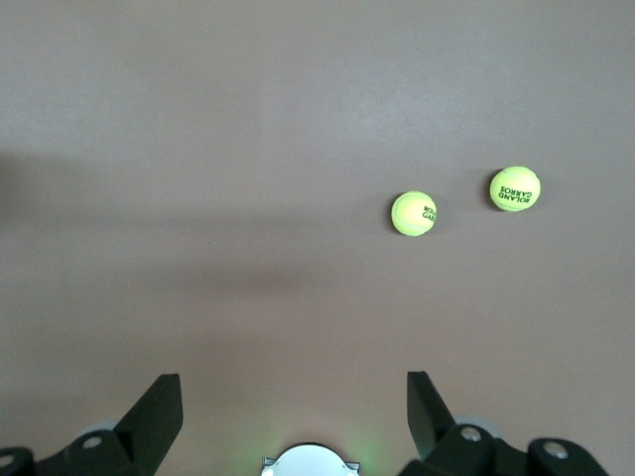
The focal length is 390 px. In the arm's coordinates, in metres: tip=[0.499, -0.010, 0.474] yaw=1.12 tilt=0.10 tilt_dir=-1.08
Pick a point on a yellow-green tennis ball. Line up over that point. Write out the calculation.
Yellow-green tennis ball: pixel (413, 213)
Spot straight below the gripper: (327, 218)
Offset right in the image ≈ 0.129 m
Offset up in the image ≈ 0.014 m
Image right, in the arm's axes = (cos(yaw), sin(yaw)) = (cos(1.12), sin(1.12)) = (0.436, 0.900)
Image up, in the arm's axes = (-sin(yaw), cos(yaw)) = (-0.900, 0.436)
Move = offset right × image right + offset up × image up = 0.129 × (0.436, 0.900) + 0.014 × (-0.900, 0.436) = (0.044, 0.122) m
Target = tip + move = (0.499, -0.010) + (0.044, 0.122) = (0.543, 0.112) m
Length of the move = √(0.044² + 0.122²) = 0.130 m
Lined up before the move (within 0.02 m)? 0.130 ≥ 0.02, so no
